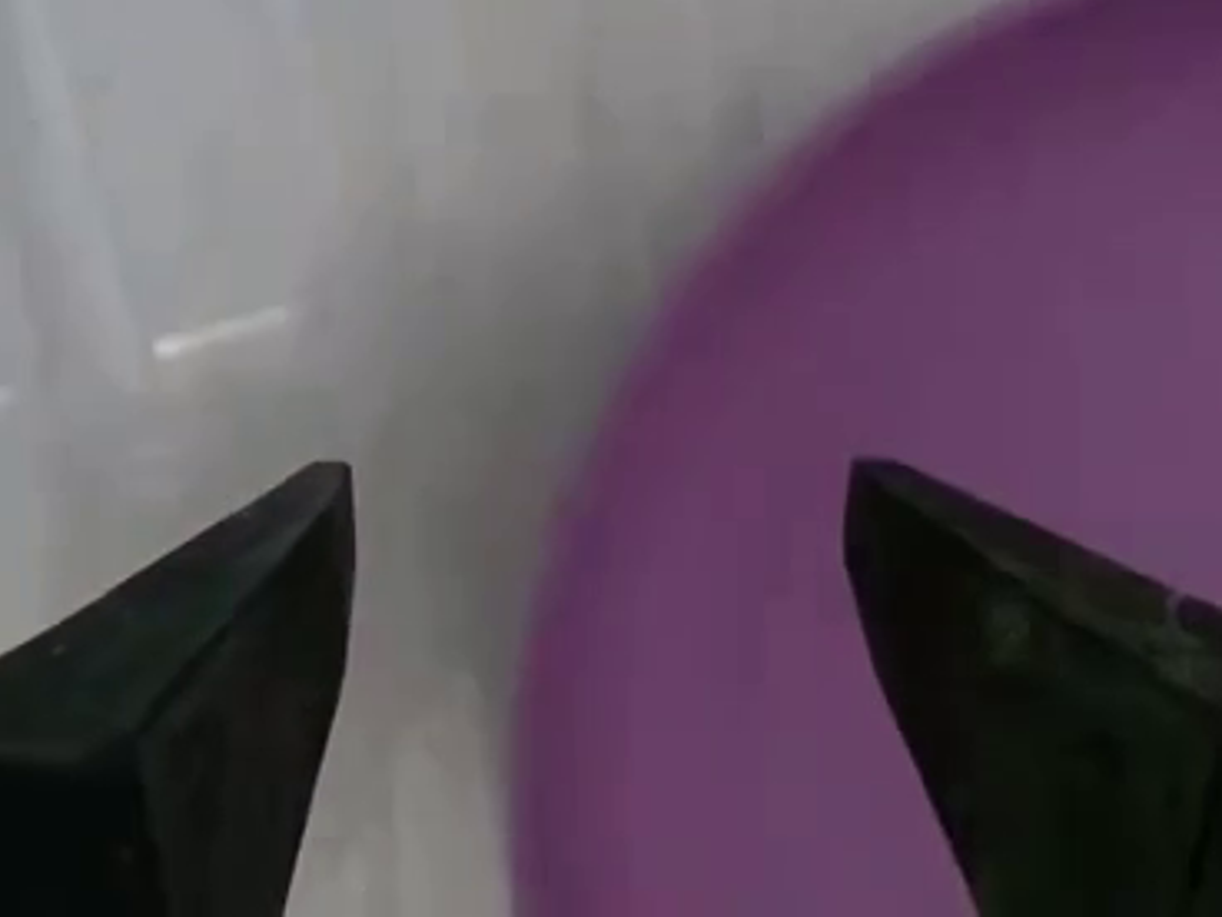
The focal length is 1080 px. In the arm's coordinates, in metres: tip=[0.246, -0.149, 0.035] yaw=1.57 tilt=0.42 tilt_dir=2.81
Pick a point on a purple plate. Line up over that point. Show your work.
Purple plate: pixel (1097, 387)
Spot straight below the gripper: (538, 479)
Gap right in the picture: about 0.082 m
Gap up in the picture: about 0.012 m
Picture right, in the arm's axes = (cos(yaw), sin(yaw)) = (cos(1.57), sin(1.57)) = (0.001, 1.000)
Picture up, in the arm's axes = (-sin(yaw), cos(yaw)) = (-1.000, 0.001)
Move = gap right * picture right + gap up * picture up = 0.082 * (0.001, 1.000) + 0.012 * (-1.000, 0.001) = (-0.012, 0.082) m
Goal = tip + move = (0.246, -0.149) + (-0.012, 0.082) = (0.234, -0.067) m
Length of the move = sqrt((-0.012)^2 + 0.082^2) = 0.083 m
Lined up before the move (within 0.02 m)? 0.083 >= 0.02, so no
